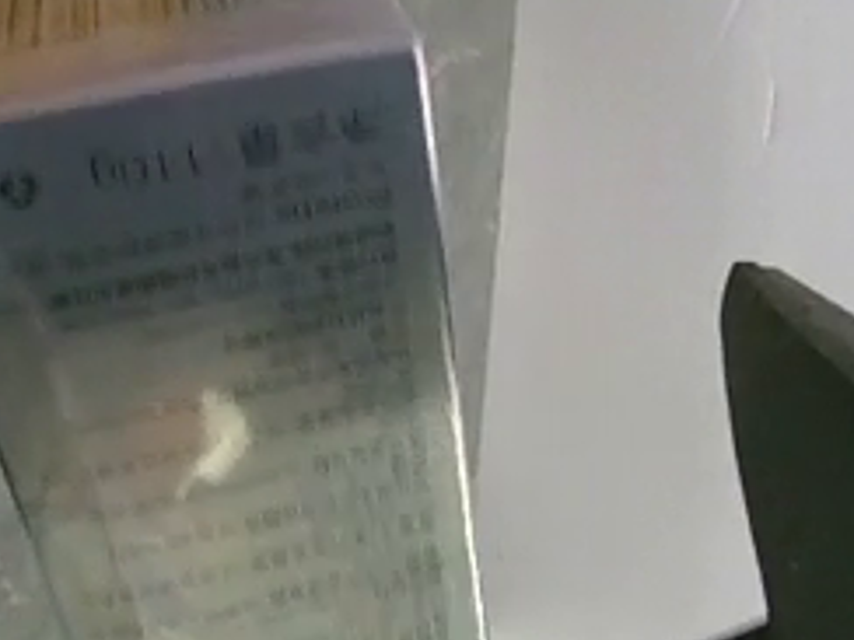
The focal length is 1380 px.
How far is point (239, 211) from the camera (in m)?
0.103
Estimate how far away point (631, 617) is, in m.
0.878
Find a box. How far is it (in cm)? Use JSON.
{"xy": [159, 141], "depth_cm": 9.9}
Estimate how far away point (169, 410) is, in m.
0.111
